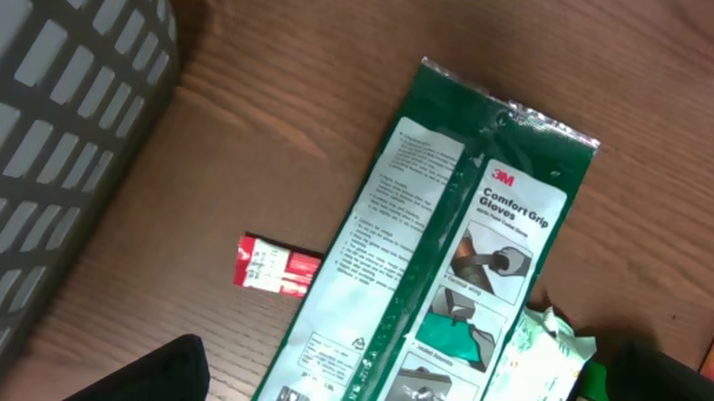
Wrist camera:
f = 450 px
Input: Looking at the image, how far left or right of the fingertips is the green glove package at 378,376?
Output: Left by 1.6 cm
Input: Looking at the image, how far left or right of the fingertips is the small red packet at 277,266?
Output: Left by 8.5 cm
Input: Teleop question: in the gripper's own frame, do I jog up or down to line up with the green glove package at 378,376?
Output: Down
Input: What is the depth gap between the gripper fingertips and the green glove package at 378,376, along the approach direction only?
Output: About 13.7 cm
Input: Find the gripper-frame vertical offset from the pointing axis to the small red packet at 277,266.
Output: Down by 9.9 cm
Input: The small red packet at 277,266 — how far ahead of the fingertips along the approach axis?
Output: About 18.1 cm
